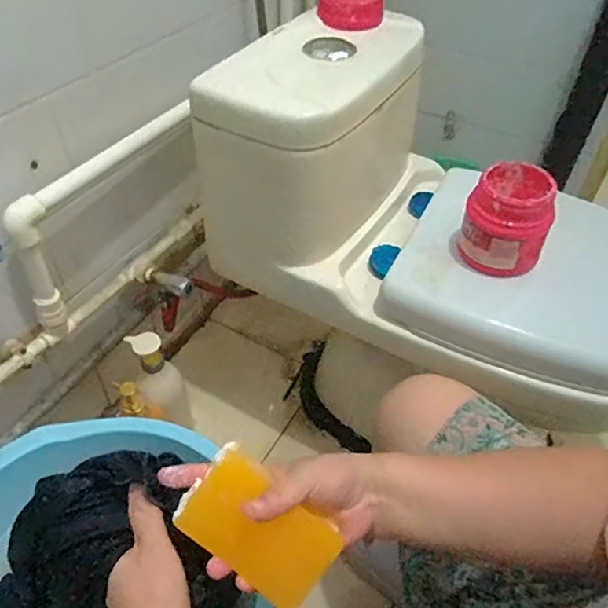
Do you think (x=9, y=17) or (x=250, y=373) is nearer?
(x=9, y=17)

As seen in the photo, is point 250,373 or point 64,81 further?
point 250,373

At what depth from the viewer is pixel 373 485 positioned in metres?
0.397

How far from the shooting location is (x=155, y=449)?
0.608 meters

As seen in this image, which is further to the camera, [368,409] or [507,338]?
[368,409]

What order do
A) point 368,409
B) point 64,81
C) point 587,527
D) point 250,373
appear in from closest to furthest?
point 587,527, point 64,81, point 368,409, point 250,373

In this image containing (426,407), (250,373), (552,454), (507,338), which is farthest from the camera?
(250,373)

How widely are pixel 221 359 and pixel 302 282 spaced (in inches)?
18.61

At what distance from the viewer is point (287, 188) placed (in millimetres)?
709

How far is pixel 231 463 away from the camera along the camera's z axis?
0.367 m

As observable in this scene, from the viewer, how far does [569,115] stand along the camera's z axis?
120.4 centimetres

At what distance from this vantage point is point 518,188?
650mm

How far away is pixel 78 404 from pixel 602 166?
50.34 inches

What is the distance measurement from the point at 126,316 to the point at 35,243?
28.8 centimetres

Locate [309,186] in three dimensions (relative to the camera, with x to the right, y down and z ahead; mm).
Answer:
(8, -160, 721)

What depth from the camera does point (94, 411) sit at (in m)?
0.859

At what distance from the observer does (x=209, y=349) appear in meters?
1.127

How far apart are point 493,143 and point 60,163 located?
100.6 cm

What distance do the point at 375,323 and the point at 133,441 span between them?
1.085 ft

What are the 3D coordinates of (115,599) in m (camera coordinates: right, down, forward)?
(-0.127, 0.199, 0.357)

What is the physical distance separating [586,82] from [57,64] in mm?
1020

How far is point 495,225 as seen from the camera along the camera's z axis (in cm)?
60.8

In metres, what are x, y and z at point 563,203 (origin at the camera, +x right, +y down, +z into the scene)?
(0.385, -0.150, 0.786)
